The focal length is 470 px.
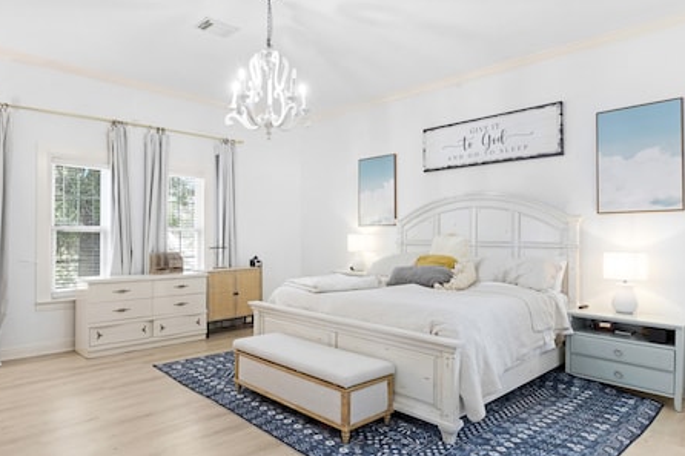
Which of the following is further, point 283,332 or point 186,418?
point 283,332

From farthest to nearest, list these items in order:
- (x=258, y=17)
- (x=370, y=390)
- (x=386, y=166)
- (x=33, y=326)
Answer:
(x=386, y=166)
(x=33, y=326)
(x=258, y=17)
(x=370, y=390)

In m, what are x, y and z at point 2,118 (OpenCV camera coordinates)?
(-3.11, -0.99, 4.12)

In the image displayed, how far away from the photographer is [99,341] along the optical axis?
4377 millimetres

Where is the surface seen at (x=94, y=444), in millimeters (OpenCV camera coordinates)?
(-1415, 1233, 2572)

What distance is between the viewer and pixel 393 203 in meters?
5.55

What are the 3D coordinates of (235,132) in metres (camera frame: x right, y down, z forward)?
(-1.39, -1.22, 5.96)

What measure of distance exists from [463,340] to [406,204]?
9.44ft

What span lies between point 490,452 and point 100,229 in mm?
4249

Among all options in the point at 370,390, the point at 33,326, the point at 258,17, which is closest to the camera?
the point at 370,390

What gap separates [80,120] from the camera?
4.68 metres

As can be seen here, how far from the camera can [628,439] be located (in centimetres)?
276

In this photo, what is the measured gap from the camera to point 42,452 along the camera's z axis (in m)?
2.47

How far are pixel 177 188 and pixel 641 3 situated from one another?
470 centimetres

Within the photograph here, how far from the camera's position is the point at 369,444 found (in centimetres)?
263

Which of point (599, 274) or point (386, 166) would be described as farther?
point (386, 166)

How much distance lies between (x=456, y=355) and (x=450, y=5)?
96.1 inches

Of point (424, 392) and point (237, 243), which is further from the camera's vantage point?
point (237, 243)

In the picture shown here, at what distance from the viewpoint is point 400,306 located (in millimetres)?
3067

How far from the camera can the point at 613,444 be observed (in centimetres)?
269

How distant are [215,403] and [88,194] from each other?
2.87 meters

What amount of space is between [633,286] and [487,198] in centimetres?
144

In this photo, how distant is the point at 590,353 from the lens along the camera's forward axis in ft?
11.8
